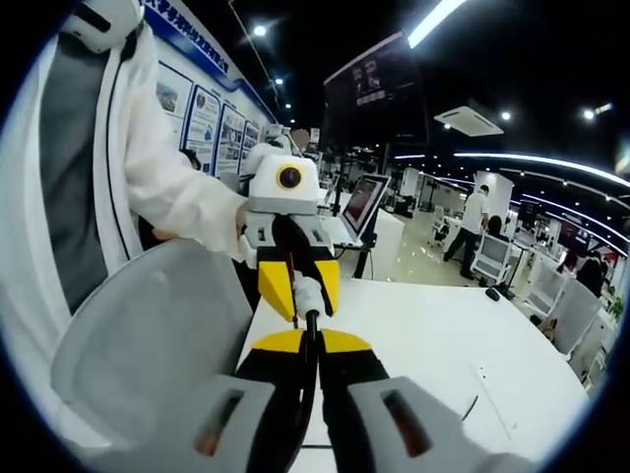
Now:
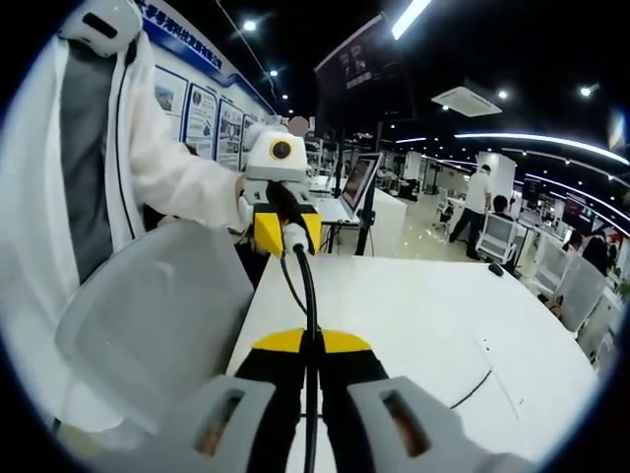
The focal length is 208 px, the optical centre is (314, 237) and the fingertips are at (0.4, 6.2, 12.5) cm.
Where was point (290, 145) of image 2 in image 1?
[301, 172]
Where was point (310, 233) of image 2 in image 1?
[326, 286]
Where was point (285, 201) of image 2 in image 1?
[296, 241]
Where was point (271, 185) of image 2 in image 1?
[277, 219]
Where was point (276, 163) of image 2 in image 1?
[283, 193]
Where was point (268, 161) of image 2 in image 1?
[274, 190]
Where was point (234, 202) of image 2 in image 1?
[235, 234]
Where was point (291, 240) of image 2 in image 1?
[305, 303]
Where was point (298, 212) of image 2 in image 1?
[311, 258]
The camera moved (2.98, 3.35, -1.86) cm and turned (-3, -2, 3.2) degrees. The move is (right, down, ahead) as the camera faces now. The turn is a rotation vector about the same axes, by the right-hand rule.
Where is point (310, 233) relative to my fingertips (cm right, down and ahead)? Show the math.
In image 1: (326, 286)
Lens distortion: small
With the camera's turn undone = (326, 286) rotated by (3, 2, -3.2) degrees = (336, 274)
Disparity in y = 274 - 233 = 41 px
Pixels from centre = 274 - 237 = 37 px
Depth = (focal length · move down - pixels from centre · move ahead) / disparity = (208 · 3.35 - 37 · (-1.86)) / 41 = (696.8 - (-68.82)) / 41 = 765.62 / 41 = 18.7 cm
Right of the camera = (x - centre x) · depth / focal length = (310 - 314) · 18.7 / 208 = -0.4 cm
Down from the camera = (y - centre y) · depth / focal length = (233 - 237) · 18.7 / 208 = -0.4 cm
From the fingertips = (right, down, depth) - fingertips = (-0.4, -0.4, 18.7) - (0.4, 6.2, 12.5) = (-0.8, -6.6, 6.2) cm
If I closed now, would that point be between the fingertips? no
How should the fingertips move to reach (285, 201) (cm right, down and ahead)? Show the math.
In image 1: (296, 241)
Lens distortion: small
With the camera's turn undone = (296, 241) rotated by (3, 2, -3.2) degrees = (303, 231)
Disparity in y = 231 - 201 = 30 px
Pixels from centre = 231 - 237 = -6 px
Depth = (focal length · move down - pixels from centre · move ahead) / disparity = (208 · 3.35 - (-6) · (-1.86)) / 30 = (696.8 - 11.16) / 30 = 685.64 / 30 = 22.9 cm
Right of the camera = (x - centre x) · depth / focal length = (285 - 314) · 22.9 / 208 = -3.2 cm
Down from the camera = (y - centre y) · depth / focal length = (201 - 237) · 22.9 / 208 = -4.0 cm
From the fingertips = (right, down, depth) - fingertips = (-3.2, -4.0, 22.9) - (0.4, 6.2, 12.5) = (-3.6, -10.2, 10.4) cm
If I closed now, would that point be between the fingertips? no
